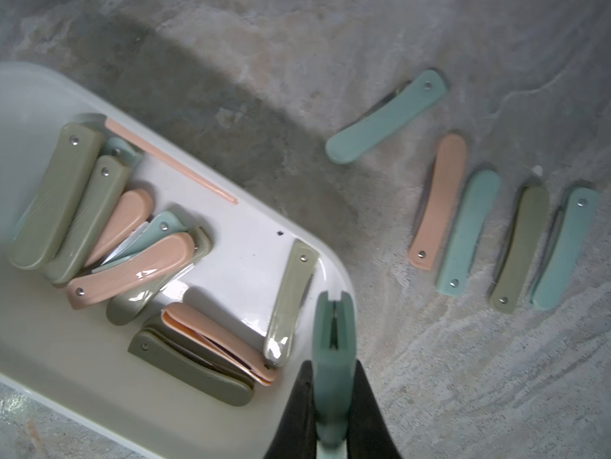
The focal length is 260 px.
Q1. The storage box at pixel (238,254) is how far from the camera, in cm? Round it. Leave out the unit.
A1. 21

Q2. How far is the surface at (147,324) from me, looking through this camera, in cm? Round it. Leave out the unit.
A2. 21

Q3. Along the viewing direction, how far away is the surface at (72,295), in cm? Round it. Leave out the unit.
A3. 21

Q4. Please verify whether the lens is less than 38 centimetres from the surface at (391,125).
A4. Yes

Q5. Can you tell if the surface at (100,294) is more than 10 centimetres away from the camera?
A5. Yes

